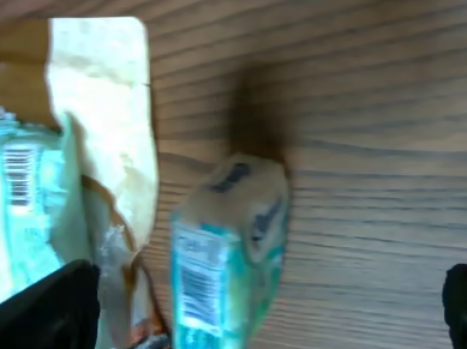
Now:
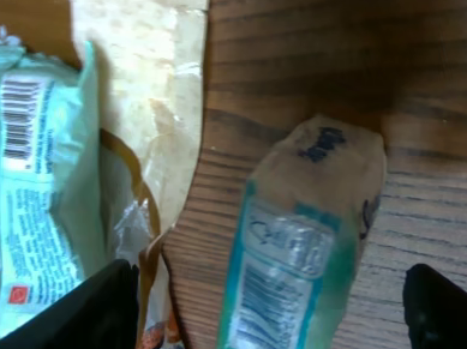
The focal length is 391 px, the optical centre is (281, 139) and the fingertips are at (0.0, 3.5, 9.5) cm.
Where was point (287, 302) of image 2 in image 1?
[208, 287]
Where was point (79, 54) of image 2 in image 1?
[59, 123]
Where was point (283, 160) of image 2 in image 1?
[198, 193]
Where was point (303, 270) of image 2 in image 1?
[212, 265]
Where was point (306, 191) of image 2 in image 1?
[208, 214]
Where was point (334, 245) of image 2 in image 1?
[228, 247]
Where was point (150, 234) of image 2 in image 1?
[128, 251]
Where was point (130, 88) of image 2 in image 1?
[100, 144]
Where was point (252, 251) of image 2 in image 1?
[182, 256]
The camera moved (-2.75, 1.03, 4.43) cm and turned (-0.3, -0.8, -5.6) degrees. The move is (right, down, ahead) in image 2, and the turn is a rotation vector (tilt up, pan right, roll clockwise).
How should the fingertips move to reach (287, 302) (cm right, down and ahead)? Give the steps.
Match in image 1: (208, 287)
Lens distortion: small
With the camera's turn undone = (208, 287) rotated by (0.3, 0.8, 5.6) degrees = (200, 277)
Disparity in x = 200 - 287 = -87 px
Pixels from centre = 200 - 281 = -81 px
Depth = (focal length * move right - pixels from centre * move ahead) / disparity = (391 * (-2.75) - (-81) * 4.43) / (-87) = (-1075.25 - (-358.83)) / (-87) = -716.42 / (-87) = 8.2 cm
Right of the camera = (x - centre x) * depth / focal length = (287 - 281) * 8.2 / 391 = 0.1 cm
Down from the camera = (y - centre y) * depth / focal length = (302 - 139) * 8.2 / 391 = 3.4 cm
From the fingertips = (right, down, depth) - fingertips = (0.1, 3.4, 8.2) - (0.0, 3.5, 9.5) = (0.1, -0.1, -1.3) cm
Would closing now pinch that exact spot? yes
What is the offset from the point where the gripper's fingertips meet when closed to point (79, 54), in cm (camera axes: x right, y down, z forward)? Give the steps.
Match in image 1: (59, 123)
Lens distortion: small
With the camera's turn undone = (59, 123) rotated by (0.3, 0.8, 5.6) degrees = (69, 100)
Disparity in y = 100 - 54 = 46 px
Pixels from centre = 100 - 139 = -39 px
Depth = (focal length * move down - pixels from centre * move ahead) / disparity = (391 * 1.03 - (-39) * 4.43) / 46 = (402.73 - (-172.77)) / 46 = 575.5 / 46 = 12.5 cm
Right of the camera = (x - centre x) * depth / focal length = (79 - 281) * 12.5 / 391 = -6.5 cm
Down from the camera = (y - centre y) * depth / focal length = (54 - 139) * 12.5 / 391 = -2.7 cm
From the fingertips = (right, down, depth) - fingertips = (-6.5, -2.7, 12.5) - (0.0, 3.5, 9.5) = (-6.5, -6.2, 3.0) cm
Would closing now pinch that exact spot? no
